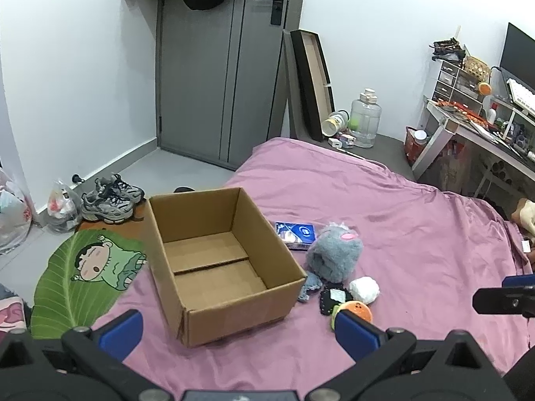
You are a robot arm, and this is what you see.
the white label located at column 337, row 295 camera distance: 16.9 inches.
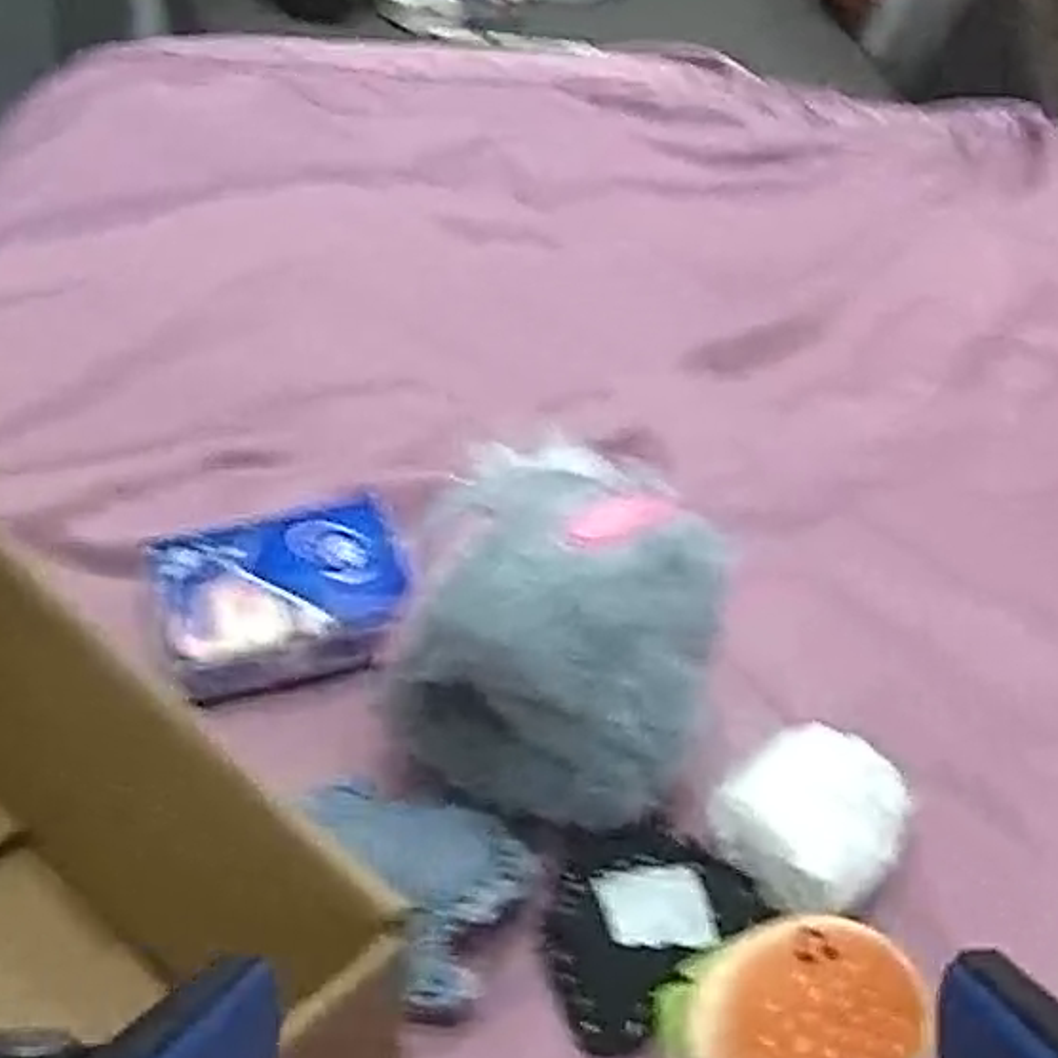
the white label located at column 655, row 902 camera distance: 13.1 inches.
